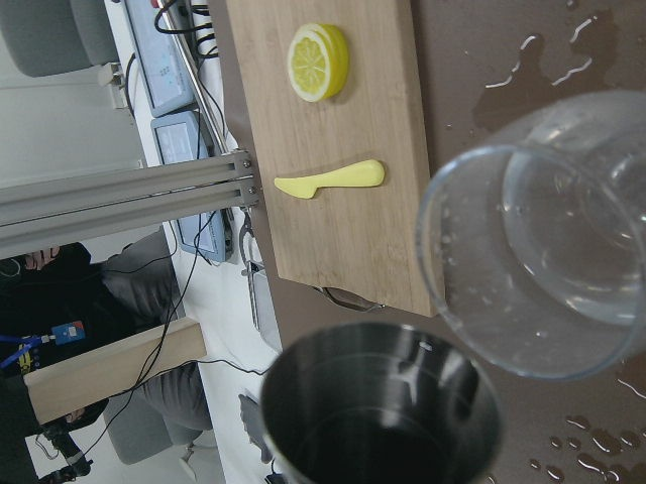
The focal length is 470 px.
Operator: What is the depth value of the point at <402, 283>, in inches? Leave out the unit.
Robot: 16.2
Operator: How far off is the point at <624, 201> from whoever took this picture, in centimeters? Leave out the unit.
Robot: 9.6
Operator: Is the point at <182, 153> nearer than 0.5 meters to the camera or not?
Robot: no
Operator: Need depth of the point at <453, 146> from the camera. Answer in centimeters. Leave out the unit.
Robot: 35.4
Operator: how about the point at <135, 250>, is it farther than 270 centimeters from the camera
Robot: no
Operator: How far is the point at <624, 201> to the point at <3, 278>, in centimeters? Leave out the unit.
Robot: 122.9
